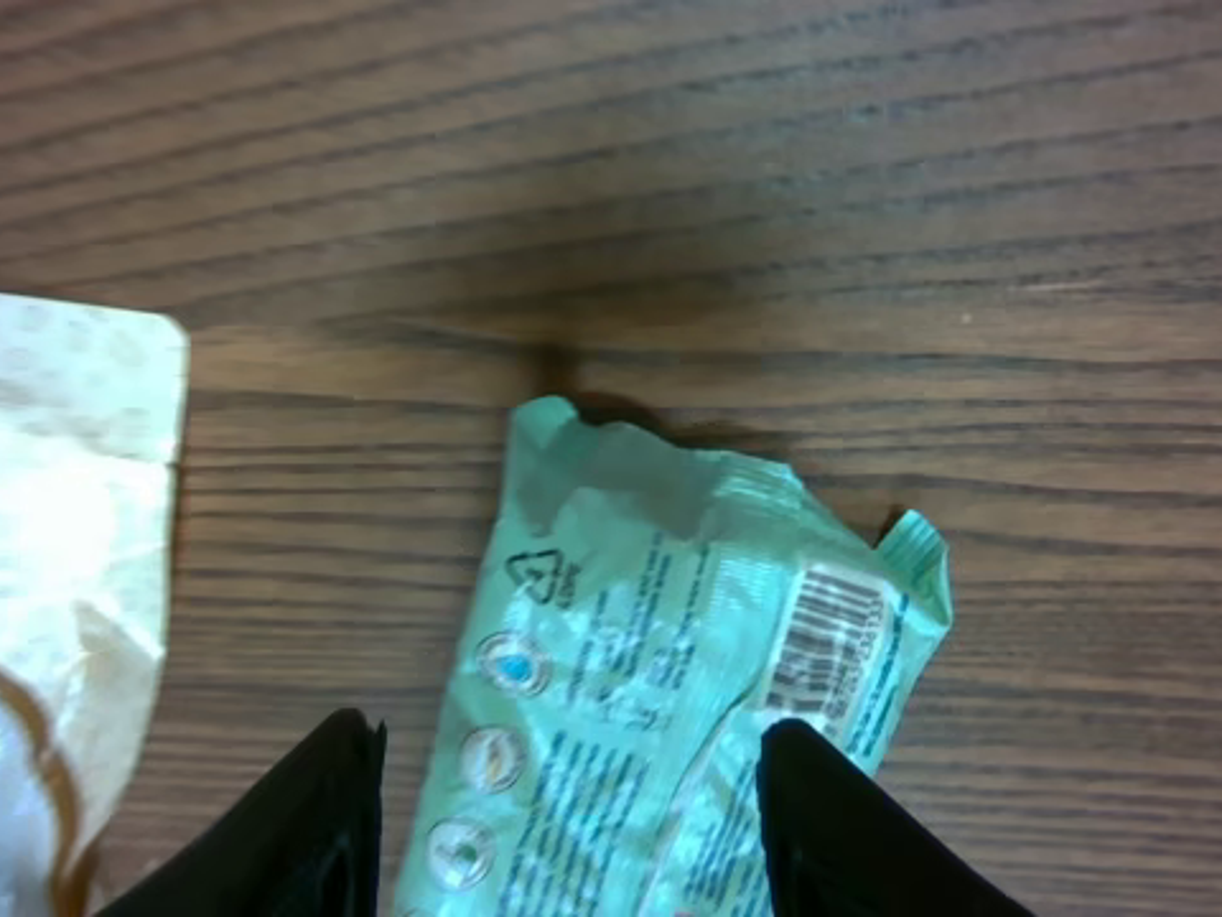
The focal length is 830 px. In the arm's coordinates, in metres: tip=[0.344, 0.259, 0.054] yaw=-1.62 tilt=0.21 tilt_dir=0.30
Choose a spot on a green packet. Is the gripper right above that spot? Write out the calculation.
Green packet: pixel (691, 615)
Spot straight below the gripper: (606, 636)
Offset right in the picture ≈ 0.013 m
Offset up in the picture ≈ 0.004 m
Picture right, in the arm's axes = (cos(yaw), sin(yaw)) = (cos(-1.62), sin(-1.62)) = (-0.049, -0.999)
Picture up, in the arm's axes = (-sin(yaw), cos(yaw)) = (0.999, -0.049)
Move = offset right × picture right + offset up × picture up = 0.013 × (-0.049, -0.999) + 0.004 × (0.999, -0.049) = (0.003, -0.013) m
Goal = tip + move = (0.344, 0.259) + (0.003, -0.013) = (0.347, 0.246) m
Distance to move = √(0.003² + (-0.013)²) = 0.013 m
Lined up (within 0.02 m)? 0.013 < 0.02, so yes
